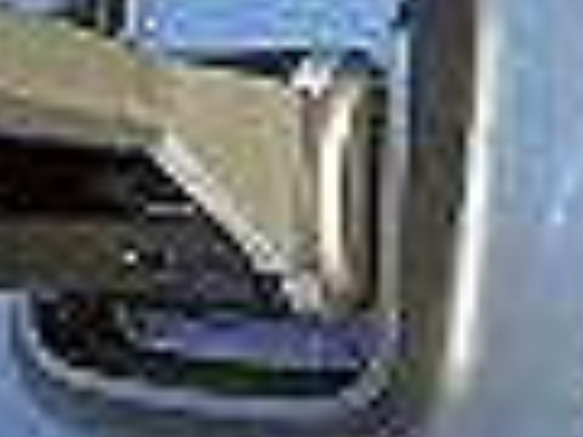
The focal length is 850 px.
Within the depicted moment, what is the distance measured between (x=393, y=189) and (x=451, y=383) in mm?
98

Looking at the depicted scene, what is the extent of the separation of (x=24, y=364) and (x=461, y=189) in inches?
10.78

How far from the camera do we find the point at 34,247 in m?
0.24

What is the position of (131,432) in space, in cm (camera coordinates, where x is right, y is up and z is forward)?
(-9.0, -12.1, 46.8)

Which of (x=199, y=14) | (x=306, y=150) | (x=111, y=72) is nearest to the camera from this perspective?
(x=111, y=72)

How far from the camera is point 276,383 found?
1.448 feet

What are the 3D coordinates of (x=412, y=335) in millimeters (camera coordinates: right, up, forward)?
(59, -57, 408)

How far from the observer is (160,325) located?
0.51m

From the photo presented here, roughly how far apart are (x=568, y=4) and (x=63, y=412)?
1.138 ft

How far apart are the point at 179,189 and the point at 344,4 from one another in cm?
21.2

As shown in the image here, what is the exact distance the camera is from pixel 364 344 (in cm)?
45.7

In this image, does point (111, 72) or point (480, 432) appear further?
point (480, 432)

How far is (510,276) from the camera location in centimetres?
40.4

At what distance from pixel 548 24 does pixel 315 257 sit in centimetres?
16.3

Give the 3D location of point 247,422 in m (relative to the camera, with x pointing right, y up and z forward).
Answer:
(-0.023, -0.108, 0.440)

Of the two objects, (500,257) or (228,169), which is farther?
(500,257)

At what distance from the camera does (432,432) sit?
40.7 cm

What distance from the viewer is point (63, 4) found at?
1.703 ft

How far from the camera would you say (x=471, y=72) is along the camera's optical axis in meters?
0.42

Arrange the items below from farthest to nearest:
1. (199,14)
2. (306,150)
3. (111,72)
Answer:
(199,14) → (306,150) → (111,72)

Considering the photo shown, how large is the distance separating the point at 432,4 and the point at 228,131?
164mm

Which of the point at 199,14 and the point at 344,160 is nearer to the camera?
the point at 344,160

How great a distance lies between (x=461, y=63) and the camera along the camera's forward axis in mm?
422
